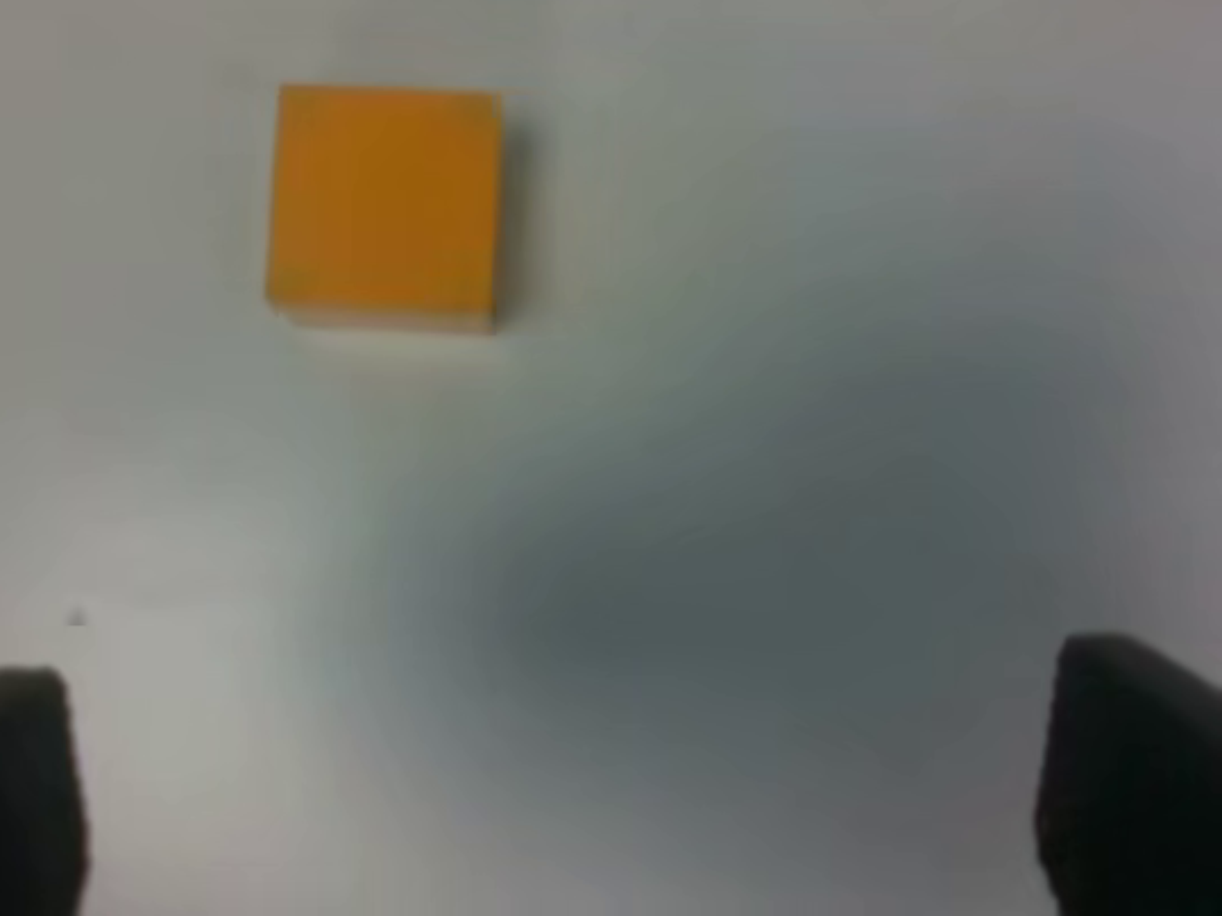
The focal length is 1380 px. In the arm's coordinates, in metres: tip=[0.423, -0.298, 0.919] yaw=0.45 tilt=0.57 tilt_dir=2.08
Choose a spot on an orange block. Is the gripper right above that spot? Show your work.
Orange block: pixel (388, 202)
Spot straight below the gripper: (516, 656)
Error right in the image ≈ -0.023 m
Error up in the image ≈ 0.082 m
Image right, in the arm's axes = (cos(yaw), sin(yaw)) = (cos(0.45), sin(0.45)) = (0.900, 0.435)
Image up, in the arm's axes = (-sin(yaw), cos(yaw)) = (-0.435, 0.900)
Move = error right × image right + error up × image up = -0.023 × (0.900, 0.435) + 0.082 × (-0.435, 0.900) = (-0.056, 0.064) m
Target = tip + move = (0.423, -0.298) + (-0.056, 0.064) = (0.367, -0.234) m
Distance to move = √((-0.056)² + 0.064²) = 0.085 m
Lined up (within 0.02 m)? 0.085 ≥ 0.02, so no
